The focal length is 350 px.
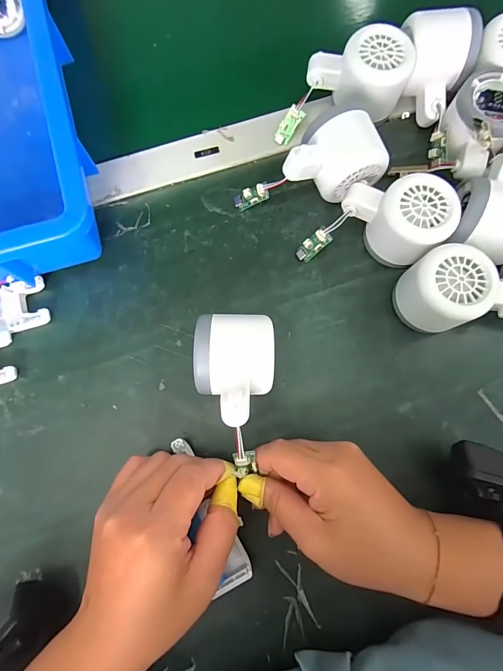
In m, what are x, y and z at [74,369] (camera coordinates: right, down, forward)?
(-0.146, 0.028, 0.285)

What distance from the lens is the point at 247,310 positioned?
296 millimetres

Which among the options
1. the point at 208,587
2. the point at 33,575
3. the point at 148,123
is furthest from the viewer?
the point at 148,123

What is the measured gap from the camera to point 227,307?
0.30 meters

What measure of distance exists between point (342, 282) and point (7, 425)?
11.72 inches

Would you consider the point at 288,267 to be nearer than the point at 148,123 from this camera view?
Yes

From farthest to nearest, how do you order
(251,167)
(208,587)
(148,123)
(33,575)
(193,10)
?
(193,10) > (148,123) > (251,167) > (33,575) > (208,587)

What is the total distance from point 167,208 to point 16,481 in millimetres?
255

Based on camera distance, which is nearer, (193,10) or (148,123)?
(148,123)

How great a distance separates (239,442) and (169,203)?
8.62 inches

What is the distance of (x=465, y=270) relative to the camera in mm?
249

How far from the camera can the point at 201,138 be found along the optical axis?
1.062 ft

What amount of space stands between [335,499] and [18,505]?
9.36 inches

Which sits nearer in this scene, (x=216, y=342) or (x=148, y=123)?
(x=216, y=342)

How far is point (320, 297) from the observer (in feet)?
0.98

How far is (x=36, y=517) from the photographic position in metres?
0.26

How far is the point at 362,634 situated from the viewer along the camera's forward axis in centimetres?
24.0

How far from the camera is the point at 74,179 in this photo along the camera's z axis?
23.5 cm

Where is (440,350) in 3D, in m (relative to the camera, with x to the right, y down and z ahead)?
(0.157, 0.013, 0.288)

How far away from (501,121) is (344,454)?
28.7 centimetres

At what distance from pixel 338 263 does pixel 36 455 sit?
0.29 meters

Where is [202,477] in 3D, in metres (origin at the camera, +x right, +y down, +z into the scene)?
(-0.030, 0.087, 0.213)

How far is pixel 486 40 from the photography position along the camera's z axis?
0.29m
